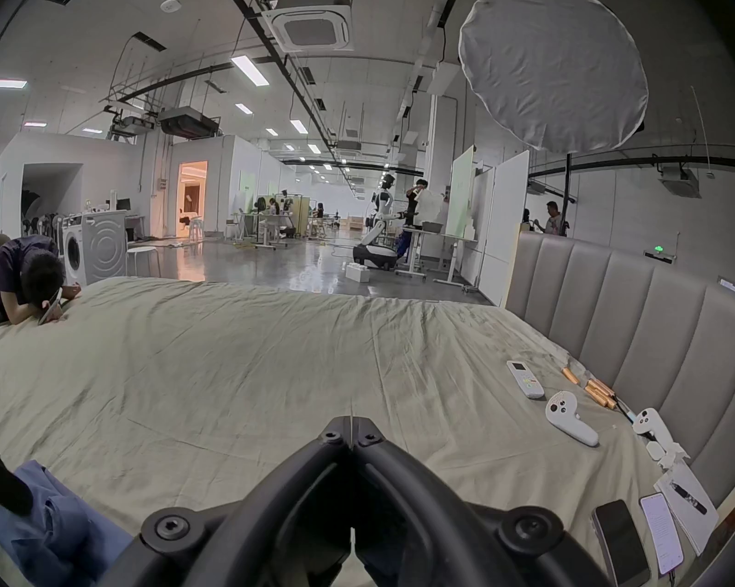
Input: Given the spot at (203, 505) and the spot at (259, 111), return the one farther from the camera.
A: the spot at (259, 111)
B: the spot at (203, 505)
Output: A: the spot at (259, 111)
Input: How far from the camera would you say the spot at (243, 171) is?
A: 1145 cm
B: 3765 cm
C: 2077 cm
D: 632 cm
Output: D: 632 cm
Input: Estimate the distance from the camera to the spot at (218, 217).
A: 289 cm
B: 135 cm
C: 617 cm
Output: C: 617 cm
